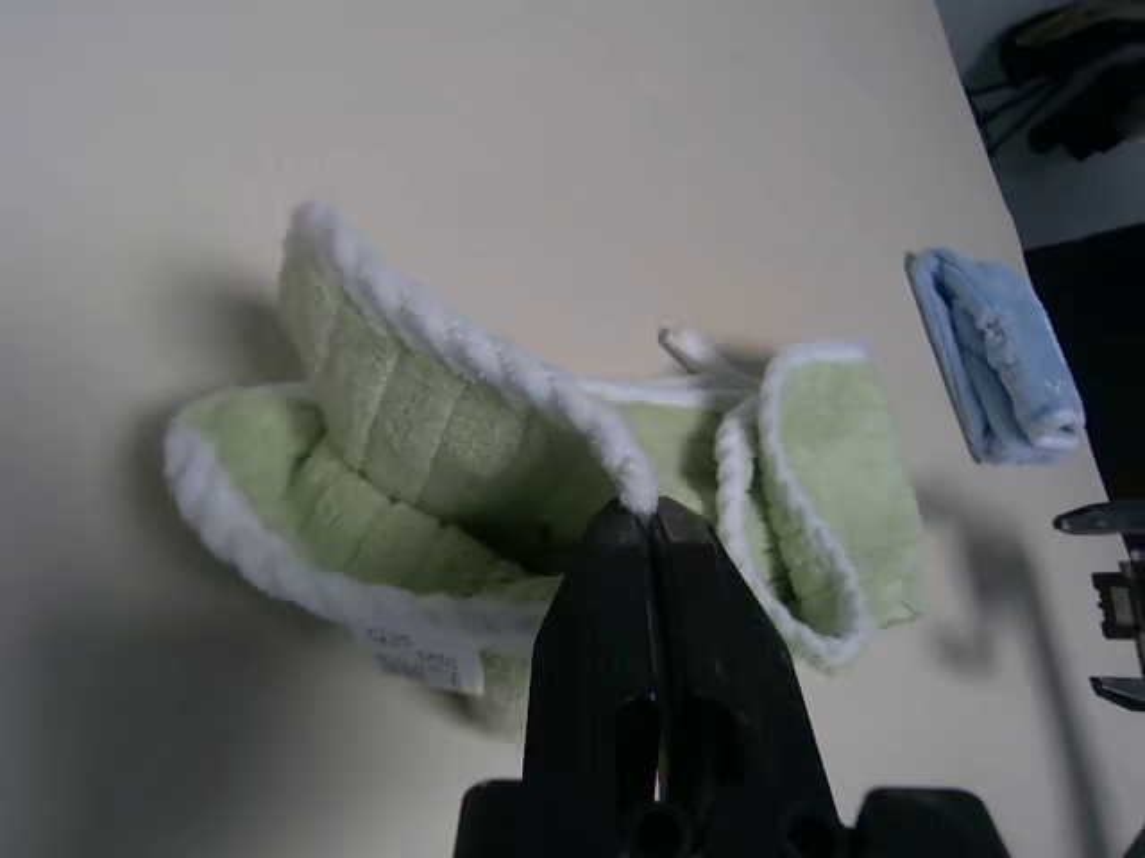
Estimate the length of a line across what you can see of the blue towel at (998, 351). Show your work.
Physical size ≈ 15.4 cm
Opposite edges: (964, 256), (1038, 461)
Apparent size = sqrt((1038 - 964)^2 + (461 - 256)^2) = 218 px
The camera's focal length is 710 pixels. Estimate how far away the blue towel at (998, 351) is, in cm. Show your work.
Distance = focal length * physical size / apparent size = 710 * 15.4 / 218 = 50.2 cm
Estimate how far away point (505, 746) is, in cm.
19.7
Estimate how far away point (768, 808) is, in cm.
6.0
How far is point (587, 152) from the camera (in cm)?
30.1
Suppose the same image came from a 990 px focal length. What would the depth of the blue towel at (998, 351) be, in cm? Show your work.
Distance = focal length * physical size / apparent size = 990 * 15.4 / 218 = 69.9 cm
